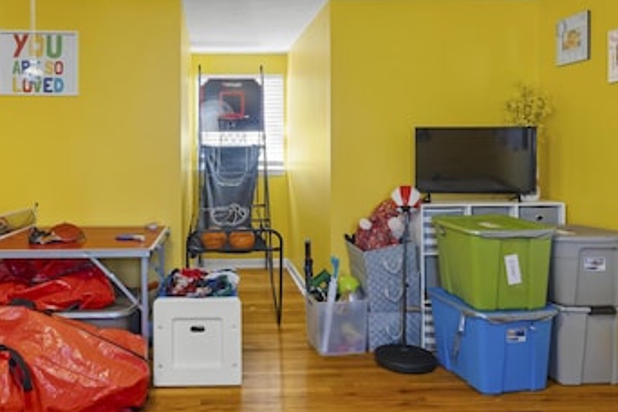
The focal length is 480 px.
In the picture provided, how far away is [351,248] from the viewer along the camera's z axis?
3441mm

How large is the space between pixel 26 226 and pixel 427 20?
10.2 feet

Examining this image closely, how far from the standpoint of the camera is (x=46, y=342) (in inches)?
80.8

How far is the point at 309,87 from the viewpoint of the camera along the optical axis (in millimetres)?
4176

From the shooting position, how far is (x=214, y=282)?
2.82 meters

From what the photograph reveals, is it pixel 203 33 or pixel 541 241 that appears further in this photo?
pixel 203 33

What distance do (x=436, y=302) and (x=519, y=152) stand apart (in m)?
1.10

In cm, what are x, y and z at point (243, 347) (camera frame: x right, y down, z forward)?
(-46, 92, 319)

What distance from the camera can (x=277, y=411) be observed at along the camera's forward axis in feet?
7.96

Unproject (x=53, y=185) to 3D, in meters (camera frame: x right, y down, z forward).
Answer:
(-1.79, -0.14, 3.10)

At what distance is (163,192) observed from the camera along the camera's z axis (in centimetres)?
329

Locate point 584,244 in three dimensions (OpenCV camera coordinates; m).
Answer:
(1.40, 0.19, 2.92)

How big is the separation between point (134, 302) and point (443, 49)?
8.90ft

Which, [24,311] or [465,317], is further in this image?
[465,317]

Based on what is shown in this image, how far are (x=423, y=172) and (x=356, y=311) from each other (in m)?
1.01

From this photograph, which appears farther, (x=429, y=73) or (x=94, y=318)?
(x=429, y=73)

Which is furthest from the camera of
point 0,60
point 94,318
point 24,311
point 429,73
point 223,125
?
point 223,125

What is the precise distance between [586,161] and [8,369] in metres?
3.44

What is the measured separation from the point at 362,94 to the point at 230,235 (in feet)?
4.74

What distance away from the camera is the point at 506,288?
2827 mm

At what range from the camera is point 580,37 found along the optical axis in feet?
11.0

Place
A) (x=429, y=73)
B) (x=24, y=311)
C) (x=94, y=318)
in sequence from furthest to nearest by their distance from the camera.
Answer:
(x=429, y=73) > (x=94, y=318) > (x=24, y=311)

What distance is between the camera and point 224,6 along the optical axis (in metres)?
3.43
